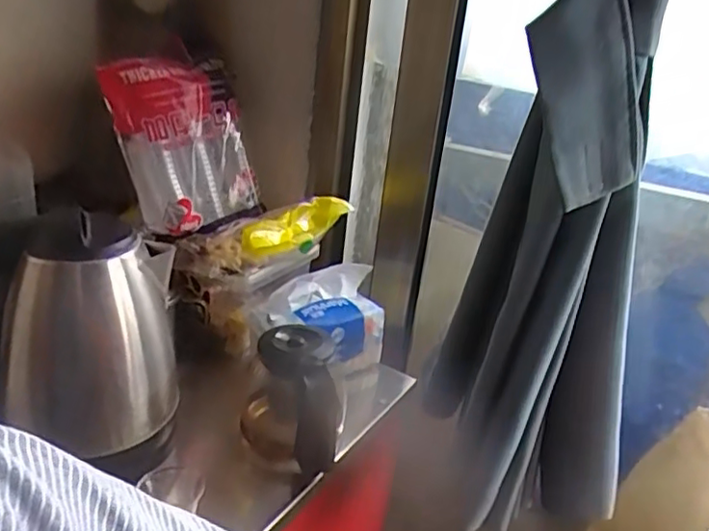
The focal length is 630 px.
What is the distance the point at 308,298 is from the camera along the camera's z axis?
0.763 metres

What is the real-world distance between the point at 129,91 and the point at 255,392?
37.0 cm

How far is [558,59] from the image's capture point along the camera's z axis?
46.9 cm

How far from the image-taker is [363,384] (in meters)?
0.817

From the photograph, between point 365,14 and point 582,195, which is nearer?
point 582,195

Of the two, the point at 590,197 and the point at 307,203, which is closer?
the point at 590,197

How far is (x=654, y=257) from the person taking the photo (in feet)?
2.938

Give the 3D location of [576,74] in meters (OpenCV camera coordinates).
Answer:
(0.170, -0.146, 0.478)

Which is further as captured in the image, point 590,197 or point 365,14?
point 365,14

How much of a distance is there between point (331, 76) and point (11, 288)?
53.4cm

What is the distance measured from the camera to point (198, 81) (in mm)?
780

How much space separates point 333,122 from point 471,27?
16.76 inches

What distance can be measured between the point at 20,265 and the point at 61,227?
0.044 meters

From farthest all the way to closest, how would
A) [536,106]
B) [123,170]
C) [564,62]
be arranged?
1. [123,170]
2. [536,106]
3. [564,62]

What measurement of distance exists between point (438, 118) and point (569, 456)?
404mm

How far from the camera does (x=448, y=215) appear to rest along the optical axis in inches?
41.58

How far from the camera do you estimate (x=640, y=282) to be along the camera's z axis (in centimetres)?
93.5

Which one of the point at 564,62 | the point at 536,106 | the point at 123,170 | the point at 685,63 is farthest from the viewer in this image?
the point at 123,170

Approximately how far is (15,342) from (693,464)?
0.829 metres

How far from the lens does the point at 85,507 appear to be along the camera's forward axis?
254 mm

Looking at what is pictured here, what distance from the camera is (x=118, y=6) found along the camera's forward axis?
0.821 m

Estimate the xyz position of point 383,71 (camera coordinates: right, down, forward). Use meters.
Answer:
(0.043, -0.281, 0.913)

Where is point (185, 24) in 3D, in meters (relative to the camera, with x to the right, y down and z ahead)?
(-0.225, -0.322, 0.847)
